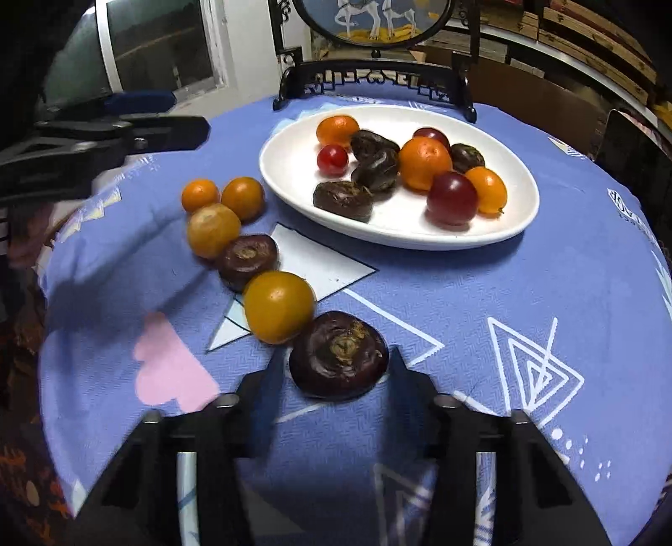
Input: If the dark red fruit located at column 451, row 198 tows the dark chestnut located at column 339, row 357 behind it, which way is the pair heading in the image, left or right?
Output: right
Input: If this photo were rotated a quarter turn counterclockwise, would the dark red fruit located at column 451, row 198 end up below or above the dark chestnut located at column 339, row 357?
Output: above
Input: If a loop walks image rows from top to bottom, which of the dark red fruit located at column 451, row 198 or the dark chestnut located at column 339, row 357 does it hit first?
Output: the dark red fruit
